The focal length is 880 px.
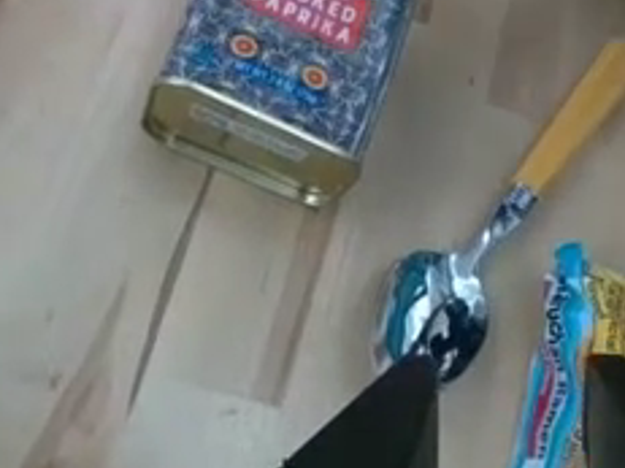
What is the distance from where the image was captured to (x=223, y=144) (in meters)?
0.279

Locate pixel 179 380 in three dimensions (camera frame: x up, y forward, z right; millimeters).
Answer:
(-44, 275, -39)

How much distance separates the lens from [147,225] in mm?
285

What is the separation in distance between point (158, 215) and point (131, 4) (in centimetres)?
7.4

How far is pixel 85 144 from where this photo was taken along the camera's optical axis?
0.287 meters

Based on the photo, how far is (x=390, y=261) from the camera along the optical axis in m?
0.305

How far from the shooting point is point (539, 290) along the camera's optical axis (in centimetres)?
31.7

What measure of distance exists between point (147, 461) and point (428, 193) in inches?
5.16

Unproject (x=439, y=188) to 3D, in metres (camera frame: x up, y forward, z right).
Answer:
(0.017, 0.317, 0.047)

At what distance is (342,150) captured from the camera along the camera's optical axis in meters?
0.259

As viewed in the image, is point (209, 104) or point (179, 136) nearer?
point (209, 104)

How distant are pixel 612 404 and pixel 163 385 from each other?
202mm

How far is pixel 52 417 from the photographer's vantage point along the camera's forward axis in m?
0.263

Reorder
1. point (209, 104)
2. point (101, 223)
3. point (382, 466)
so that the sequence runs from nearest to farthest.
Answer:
point (382, 466) → point (209, 104) → point (101, 223)

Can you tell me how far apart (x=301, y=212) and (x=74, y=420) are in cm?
9.6

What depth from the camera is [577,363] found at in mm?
275

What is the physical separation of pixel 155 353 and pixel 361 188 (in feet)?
0.293

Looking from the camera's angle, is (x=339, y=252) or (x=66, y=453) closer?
(x=66, y=453)

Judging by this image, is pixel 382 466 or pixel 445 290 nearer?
pixel 382 466

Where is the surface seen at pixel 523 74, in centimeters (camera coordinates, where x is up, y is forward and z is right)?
(6.4, 34.1, 8.4)

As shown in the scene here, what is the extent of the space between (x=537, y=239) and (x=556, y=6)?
0.103 m

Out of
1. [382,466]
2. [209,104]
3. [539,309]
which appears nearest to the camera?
[382,466]

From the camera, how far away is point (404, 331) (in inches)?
11.12
